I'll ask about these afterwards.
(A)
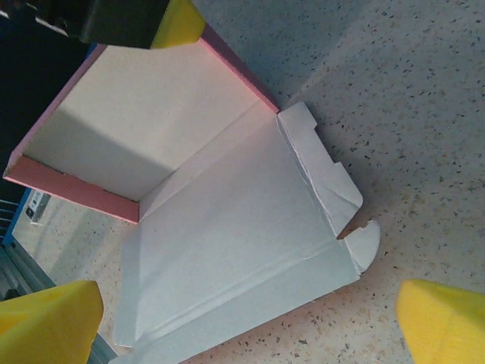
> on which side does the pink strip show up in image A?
left
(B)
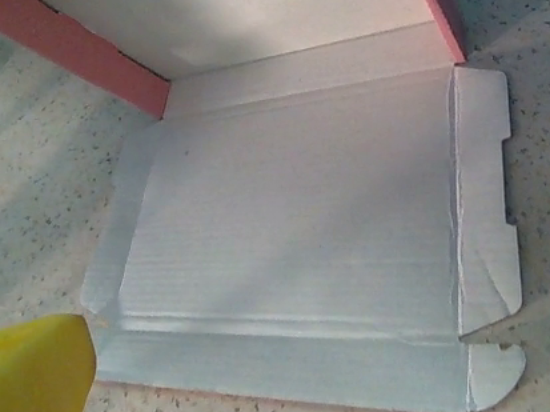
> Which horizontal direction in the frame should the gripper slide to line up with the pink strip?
left
